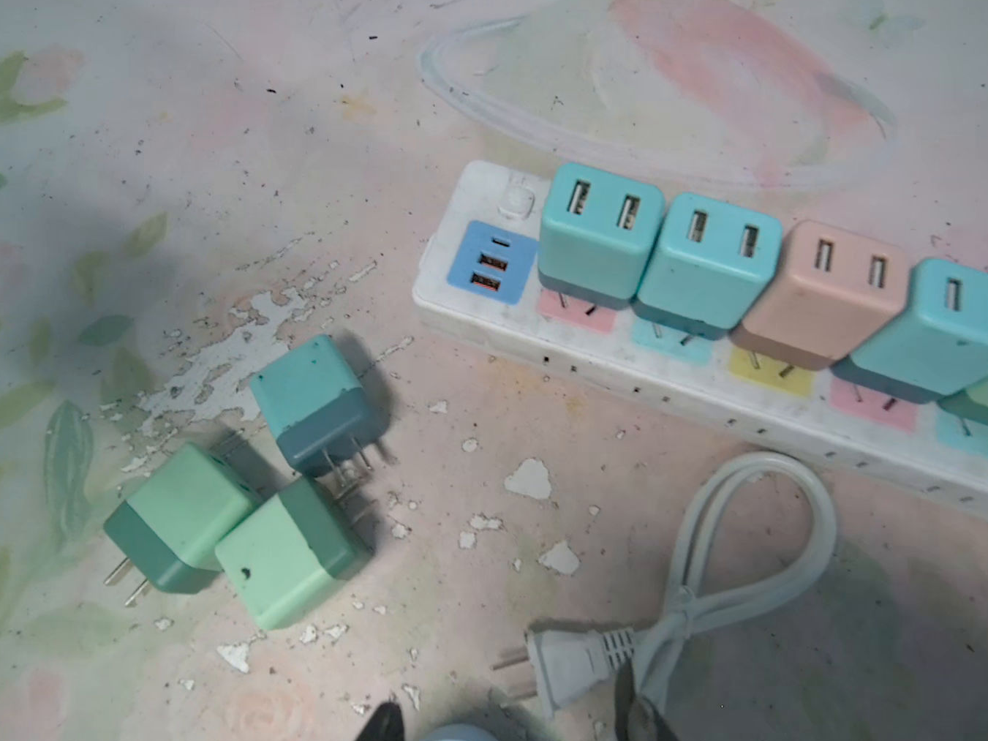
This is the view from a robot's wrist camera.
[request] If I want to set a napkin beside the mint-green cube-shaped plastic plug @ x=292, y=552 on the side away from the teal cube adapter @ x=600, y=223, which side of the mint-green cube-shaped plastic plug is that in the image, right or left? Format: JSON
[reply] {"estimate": "left"}
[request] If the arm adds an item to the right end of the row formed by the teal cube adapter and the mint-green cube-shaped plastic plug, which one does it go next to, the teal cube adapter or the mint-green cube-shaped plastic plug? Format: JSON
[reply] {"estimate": "the teal cube adapter"}
